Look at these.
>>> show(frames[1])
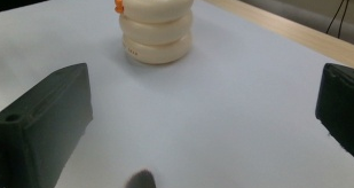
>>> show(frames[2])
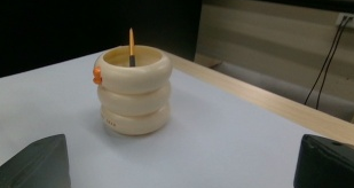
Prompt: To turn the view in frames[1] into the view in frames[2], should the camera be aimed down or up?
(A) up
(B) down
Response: (A) up

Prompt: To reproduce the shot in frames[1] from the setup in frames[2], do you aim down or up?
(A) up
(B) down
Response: (B) down

